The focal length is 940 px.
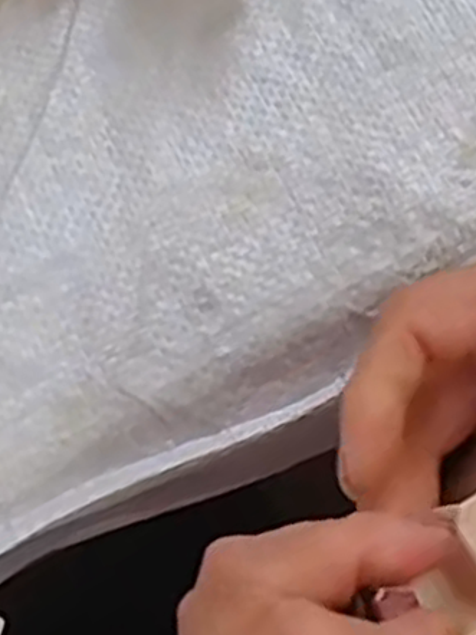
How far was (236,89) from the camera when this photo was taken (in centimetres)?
28.6

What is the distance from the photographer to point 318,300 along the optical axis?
0.880 feet

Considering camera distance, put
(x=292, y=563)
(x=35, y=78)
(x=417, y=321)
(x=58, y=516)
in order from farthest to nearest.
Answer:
(x=35, y=78) → (x=58, y=516) → (x=417, y=321) → (x=292, y=563)

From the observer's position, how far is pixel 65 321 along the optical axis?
26.5cm

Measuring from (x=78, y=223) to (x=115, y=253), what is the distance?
1.4cm

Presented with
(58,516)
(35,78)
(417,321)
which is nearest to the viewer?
(417,321)

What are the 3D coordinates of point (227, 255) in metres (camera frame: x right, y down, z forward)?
(-0.003, -0.018, 0.272)

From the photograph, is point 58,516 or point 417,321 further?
point 58,516

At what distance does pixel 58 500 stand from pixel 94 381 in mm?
34

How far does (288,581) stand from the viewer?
18.2cm

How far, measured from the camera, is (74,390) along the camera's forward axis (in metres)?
0.261

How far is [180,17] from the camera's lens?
0.293 meters

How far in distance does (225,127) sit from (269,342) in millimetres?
68

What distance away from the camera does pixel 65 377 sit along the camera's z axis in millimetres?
261

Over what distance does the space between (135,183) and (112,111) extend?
25 mm

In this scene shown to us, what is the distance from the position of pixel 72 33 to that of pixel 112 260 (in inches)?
3.03

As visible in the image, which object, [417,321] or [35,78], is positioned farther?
[35,78]

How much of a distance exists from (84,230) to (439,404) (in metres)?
0.113

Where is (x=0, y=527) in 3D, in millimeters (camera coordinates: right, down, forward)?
(-65, 57, 259)

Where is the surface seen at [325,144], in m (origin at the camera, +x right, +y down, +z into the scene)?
(0.026, -0.052, 0.280)

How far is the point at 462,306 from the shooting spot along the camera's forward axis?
0.204 meters

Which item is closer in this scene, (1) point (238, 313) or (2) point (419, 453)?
(2) point (419, 453)

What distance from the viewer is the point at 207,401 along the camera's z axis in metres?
0.264
